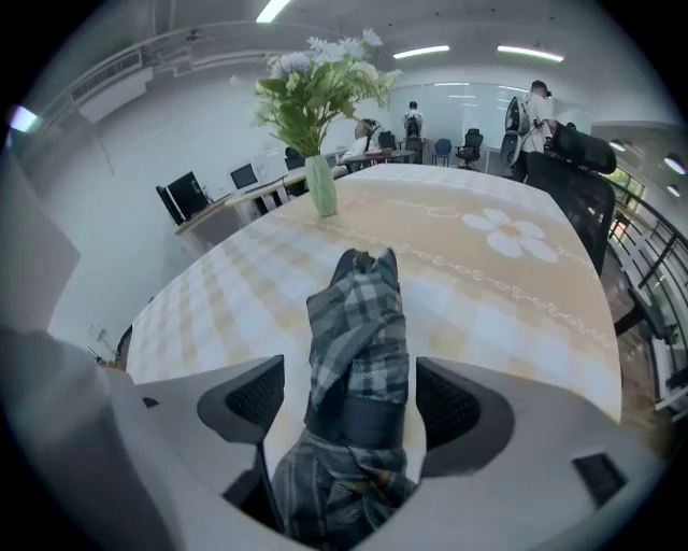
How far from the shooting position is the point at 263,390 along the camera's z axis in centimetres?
5.9

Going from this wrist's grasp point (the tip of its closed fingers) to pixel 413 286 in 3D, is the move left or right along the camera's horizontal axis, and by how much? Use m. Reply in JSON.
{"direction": "right", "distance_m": 0.071}

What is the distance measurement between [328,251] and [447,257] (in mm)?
149

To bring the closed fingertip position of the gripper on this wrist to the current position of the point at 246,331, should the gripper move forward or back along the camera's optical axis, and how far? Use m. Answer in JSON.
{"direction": "forward", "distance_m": 0.039}

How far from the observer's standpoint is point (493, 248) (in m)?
0.16

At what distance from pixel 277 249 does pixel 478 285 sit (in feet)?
0.90

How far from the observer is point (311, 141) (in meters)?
0.23

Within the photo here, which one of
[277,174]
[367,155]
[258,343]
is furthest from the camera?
[367,155]

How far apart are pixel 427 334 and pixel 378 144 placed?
16.452ft

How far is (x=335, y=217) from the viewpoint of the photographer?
0.950 ft

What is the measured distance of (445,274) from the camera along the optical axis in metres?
0.15

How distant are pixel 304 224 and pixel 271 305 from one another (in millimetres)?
187

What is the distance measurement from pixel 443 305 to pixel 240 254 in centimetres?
32.5

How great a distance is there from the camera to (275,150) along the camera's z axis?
3.296 ft

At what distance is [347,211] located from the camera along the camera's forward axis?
0.989 ft

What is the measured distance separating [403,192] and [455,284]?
0.28 m

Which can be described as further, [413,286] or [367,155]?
[367,155]

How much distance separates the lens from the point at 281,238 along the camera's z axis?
275 mm

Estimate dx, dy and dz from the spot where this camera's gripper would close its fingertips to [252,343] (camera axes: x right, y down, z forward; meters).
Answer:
(-0.083, 0.010, 0.029)

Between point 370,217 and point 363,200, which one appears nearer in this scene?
point 370,217

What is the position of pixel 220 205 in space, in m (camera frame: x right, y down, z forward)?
(-1.208, -0.702, 1.253)

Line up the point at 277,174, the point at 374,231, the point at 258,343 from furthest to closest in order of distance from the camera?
the point at 277,174, the point at 374,231, the point at 258,343

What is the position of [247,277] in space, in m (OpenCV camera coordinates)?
(-0.143, -0.001, 0.213)

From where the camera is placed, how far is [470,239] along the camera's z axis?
0.597 ft

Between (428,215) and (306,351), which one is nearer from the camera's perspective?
(306,351)

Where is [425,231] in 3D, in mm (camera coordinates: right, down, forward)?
(110, -64, 209)

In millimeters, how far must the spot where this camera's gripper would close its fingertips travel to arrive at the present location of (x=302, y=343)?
37
